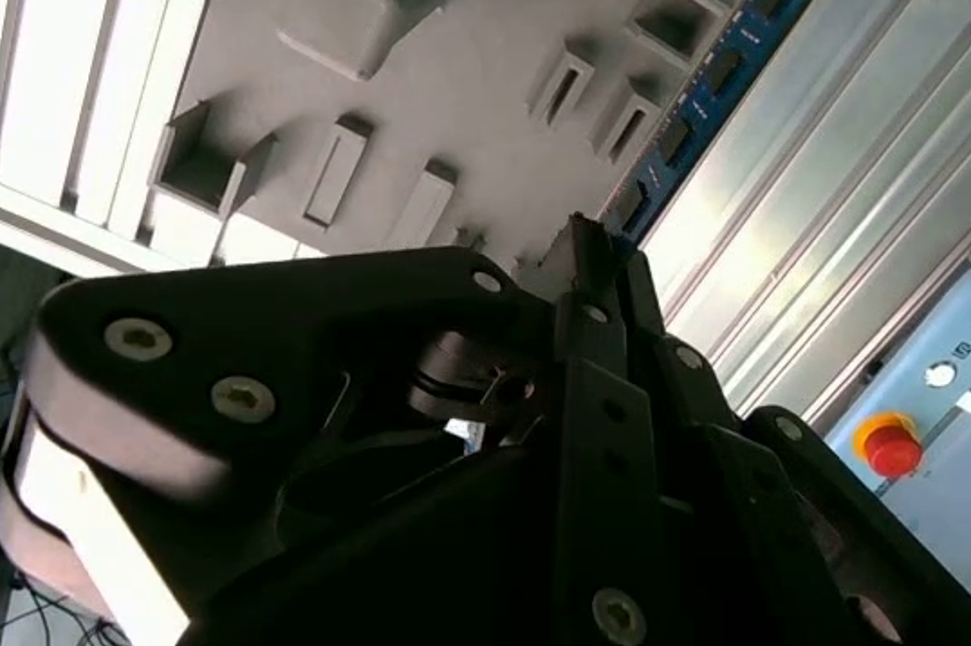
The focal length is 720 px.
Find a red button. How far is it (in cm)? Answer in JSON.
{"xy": [894, 452], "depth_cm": 39.3}
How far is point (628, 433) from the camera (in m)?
0.094
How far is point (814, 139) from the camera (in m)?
0.360
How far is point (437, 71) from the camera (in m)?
0.336
